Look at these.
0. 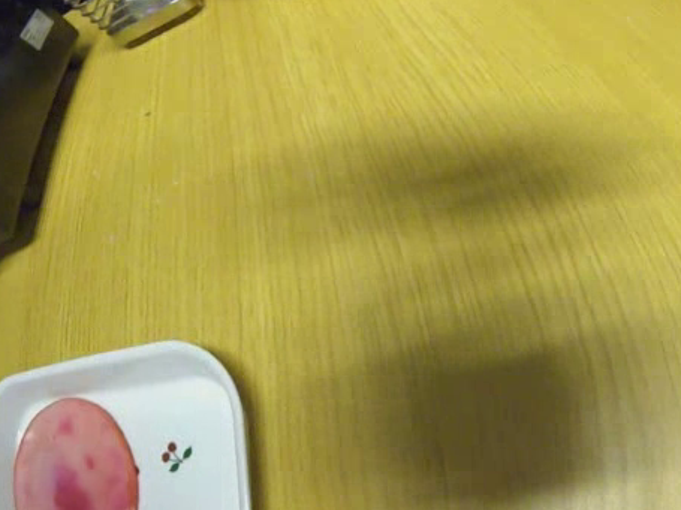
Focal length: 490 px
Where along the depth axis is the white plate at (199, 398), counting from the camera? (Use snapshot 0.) The camera is separated from the white plate at (199, 398) by 0.166 m.
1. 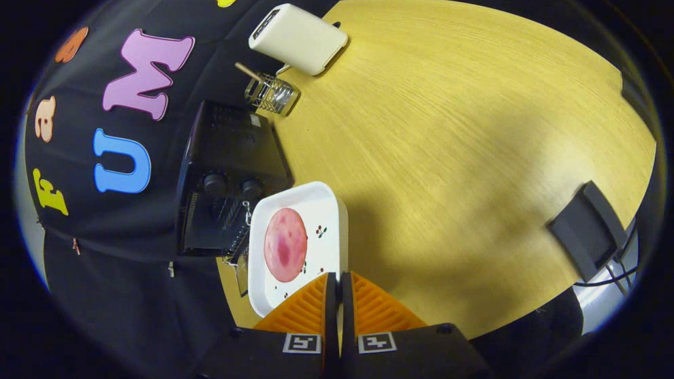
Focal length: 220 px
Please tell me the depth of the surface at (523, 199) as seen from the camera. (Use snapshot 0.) The camera's distance to the surface at (523, 199) comes out to 0.165 m.
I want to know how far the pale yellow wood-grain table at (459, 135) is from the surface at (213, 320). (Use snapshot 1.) The Euclidean distance from the pale yellow wood-grain table at (459, 135) to the surface at (213, 320) measures 1.332 m.
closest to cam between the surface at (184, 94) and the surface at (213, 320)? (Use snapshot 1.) Of the two, the surface at (184, 94) and the surface at (213, 320), the one nearest the camera is the surface at (184, 94).
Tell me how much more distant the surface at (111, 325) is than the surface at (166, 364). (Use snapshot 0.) The distance from the camera to the surface at (111, 325) minus the distance to the surface at (166, 364) comes out to 0.033 m.
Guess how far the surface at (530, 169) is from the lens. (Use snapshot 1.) The surface at (530, 169) has a depth from the camera of 0.143 m.
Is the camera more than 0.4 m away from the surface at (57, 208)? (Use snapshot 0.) No
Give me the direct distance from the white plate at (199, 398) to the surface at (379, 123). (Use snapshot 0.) From the white plate at (199, 398) to the surface at (379, 123) it is 0.145 m.
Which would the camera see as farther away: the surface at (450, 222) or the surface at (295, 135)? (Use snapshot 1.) Looking at the surface at (450, 222) and the surface at (295, 135), the one further back is the surface at (295, 135).
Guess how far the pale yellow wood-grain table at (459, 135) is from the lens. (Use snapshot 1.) From where the picture was taken, the pale yellow wood-grain table at (459, 135) is about 0.199 m away.
